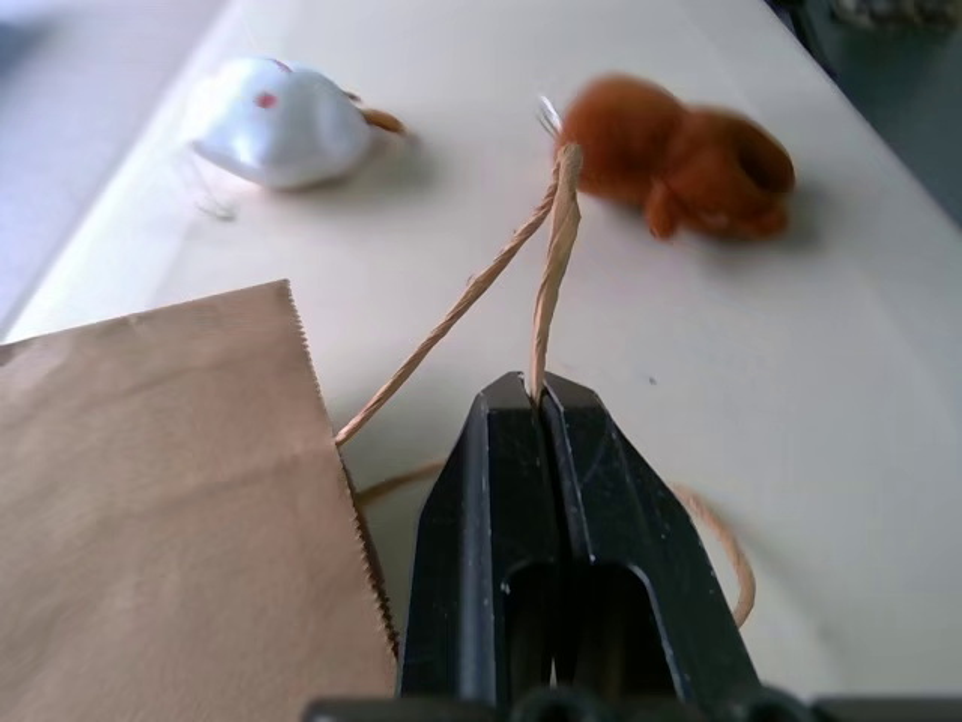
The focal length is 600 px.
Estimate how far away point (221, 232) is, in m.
0.28
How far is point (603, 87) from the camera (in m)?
0.24
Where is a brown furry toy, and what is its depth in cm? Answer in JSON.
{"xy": [702, 172], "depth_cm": 22.7}
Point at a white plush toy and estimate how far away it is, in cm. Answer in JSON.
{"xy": [268, 119], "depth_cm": 25.8}
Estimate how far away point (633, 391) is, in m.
0.21
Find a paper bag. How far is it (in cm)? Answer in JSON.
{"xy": [185, 572], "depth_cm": 12.3}
